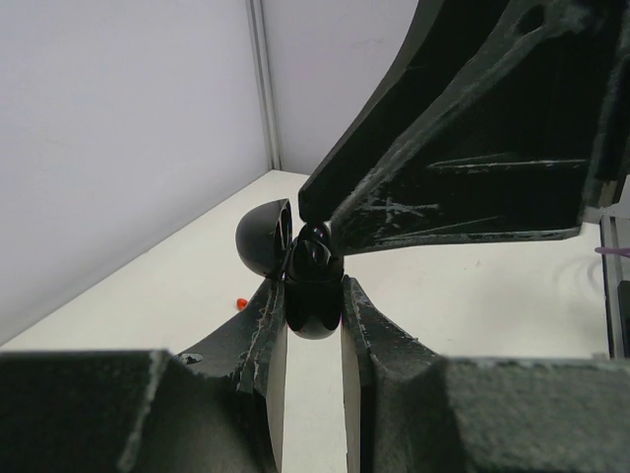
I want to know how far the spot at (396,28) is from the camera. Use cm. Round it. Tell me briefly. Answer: The range from the camera to the spot at (396,28) is 73 centimeters.
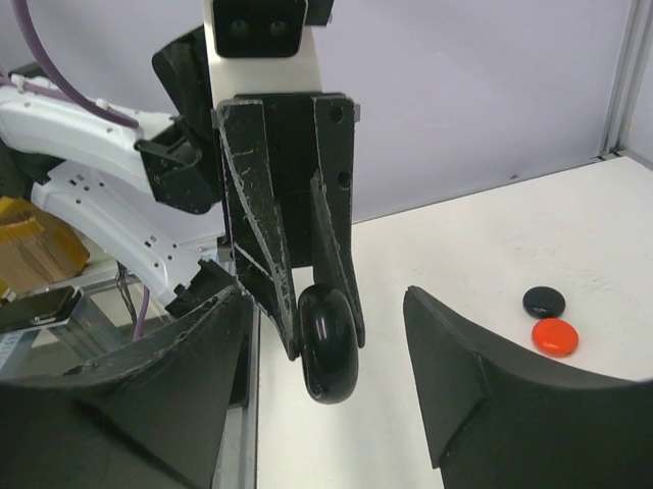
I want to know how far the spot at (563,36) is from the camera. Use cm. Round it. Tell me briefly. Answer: The range from the camera to the spot at (563,36) is 66 centimeters.
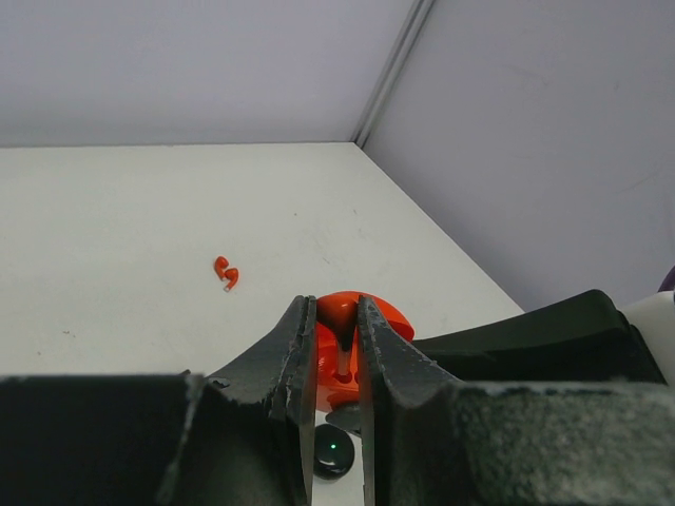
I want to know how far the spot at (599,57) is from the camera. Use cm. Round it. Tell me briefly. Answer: The range from the camera to the spot at (599,57) is 58 centimeters.
